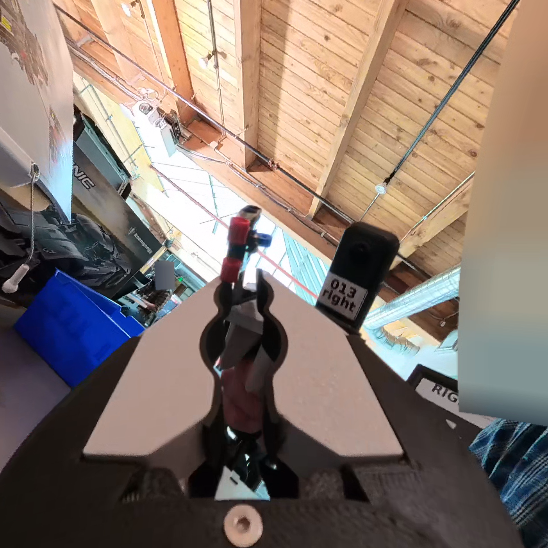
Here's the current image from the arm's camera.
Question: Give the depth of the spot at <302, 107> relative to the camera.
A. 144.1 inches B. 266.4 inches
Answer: A

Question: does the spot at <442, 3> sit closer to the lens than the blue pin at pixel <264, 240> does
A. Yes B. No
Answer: B

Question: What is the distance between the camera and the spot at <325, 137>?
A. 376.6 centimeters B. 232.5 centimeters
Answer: A

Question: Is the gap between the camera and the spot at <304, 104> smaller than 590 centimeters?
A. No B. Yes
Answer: B

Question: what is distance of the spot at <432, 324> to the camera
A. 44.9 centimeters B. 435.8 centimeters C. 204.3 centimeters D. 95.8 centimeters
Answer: B

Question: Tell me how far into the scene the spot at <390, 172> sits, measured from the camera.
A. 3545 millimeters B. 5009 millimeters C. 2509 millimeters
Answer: A

